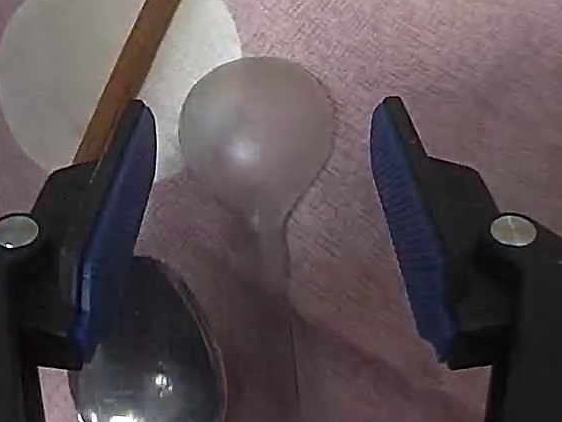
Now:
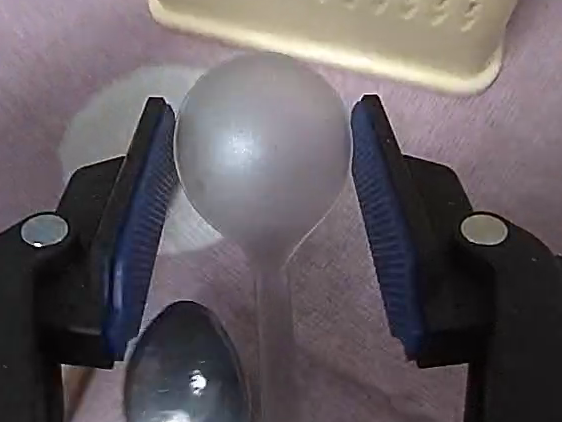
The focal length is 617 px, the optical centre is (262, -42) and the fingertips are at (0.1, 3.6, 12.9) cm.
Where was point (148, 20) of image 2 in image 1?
out of view
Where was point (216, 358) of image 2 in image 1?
[179, 329]
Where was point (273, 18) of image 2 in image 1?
out of view
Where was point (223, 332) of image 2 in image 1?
[185, 291]
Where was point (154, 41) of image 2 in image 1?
out of view
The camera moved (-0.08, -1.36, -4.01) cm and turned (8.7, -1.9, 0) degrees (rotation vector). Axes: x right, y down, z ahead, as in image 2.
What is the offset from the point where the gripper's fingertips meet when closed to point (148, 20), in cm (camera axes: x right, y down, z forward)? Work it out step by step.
Same point in image 1: out of view, so can't triangulate
Estimated depth ≈ 23.4 cm
Right of the camera = (x − centre x) × depth / focal length = (148 − 262) × 23.4 / 617 = -4.3 cm
Down from the camera = (y − centre y) × depth / focal length = (20 − (-42)) × 23.4 / 617 = 2.4 cm
From the fingertips = (right, down, depth) − fingertips = (-4.3, 2.4, 23.4) − (0.1, 3.6, 12.9) = (-4.4, -1.2, 10.5) cm
Between the fingers? no
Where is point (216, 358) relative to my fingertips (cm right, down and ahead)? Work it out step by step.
Same point in image 1: (179, 329)
Lens distortion: too large to triangulate
Estimated depth ≈ 13.5 cm
Right of the camera ≈ -1.2 cm
Down from the camera ≈ 10.4 cm
From the fingertips = (right, down, depth) − fingertips = (-1.2, 10.4, 13.5) − (0.1, 3.6, 12.9) = (-1.3, 6.8, 0.6) cm
Between the fingers? no
